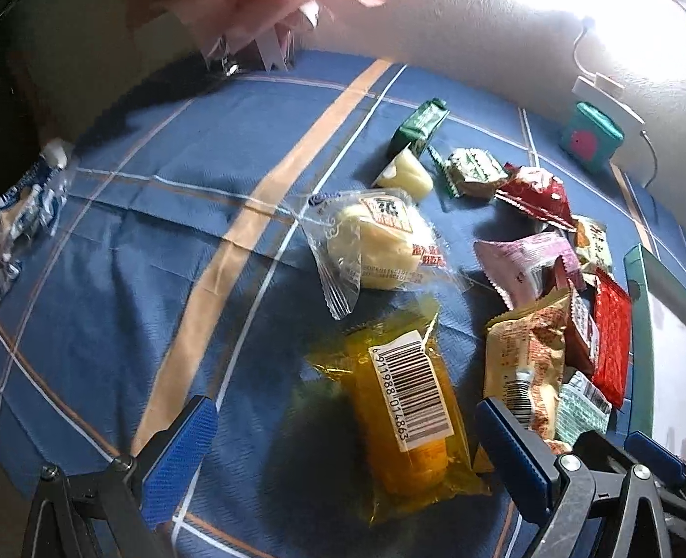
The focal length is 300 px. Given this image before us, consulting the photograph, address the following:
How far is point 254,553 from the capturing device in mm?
110

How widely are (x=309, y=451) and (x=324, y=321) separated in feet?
0.25

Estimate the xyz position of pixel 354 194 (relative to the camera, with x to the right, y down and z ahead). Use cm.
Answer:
(0.7, -5.0, 17.4)

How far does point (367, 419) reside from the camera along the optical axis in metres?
0.12

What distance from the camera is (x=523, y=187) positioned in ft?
0.69

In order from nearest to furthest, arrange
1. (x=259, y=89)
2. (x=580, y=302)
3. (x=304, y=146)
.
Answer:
(x=580, y=302)
(x=304, y=146)
(x=259, y=89)

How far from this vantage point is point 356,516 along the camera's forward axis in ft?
0.41

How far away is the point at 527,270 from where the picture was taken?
0.566ft

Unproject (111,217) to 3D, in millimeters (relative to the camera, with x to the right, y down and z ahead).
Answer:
(-214, -64, 218)

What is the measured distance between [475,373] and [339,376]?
0.09 metres

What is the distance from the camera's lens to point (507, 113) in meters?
0.35

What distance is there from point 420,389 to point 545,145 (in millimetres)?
393

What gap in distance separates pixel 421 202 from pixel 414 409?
171 mm

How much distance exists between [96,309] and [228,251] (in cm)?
11.8

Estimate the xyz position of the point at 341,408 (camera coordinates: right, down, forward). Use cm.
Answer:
(-0.1, 7.1, 15.7)

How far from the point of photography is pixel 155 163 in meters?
0.25

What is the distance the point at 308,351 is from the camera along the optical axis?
0.17m

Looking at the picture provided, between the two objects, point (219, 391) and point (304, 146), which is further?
point (304, 146)

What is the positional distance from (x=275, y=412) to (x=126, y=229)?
0.20 m

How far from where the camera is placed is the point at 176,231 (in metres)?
0.21

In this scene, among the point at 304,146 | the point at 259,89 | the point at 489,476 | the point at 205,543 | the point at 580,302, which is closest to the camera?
the point at 205,543

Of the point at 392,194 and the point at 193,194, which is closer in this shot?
the point at 392,194

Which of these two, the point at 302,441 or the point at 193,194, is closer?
the point at 302,441
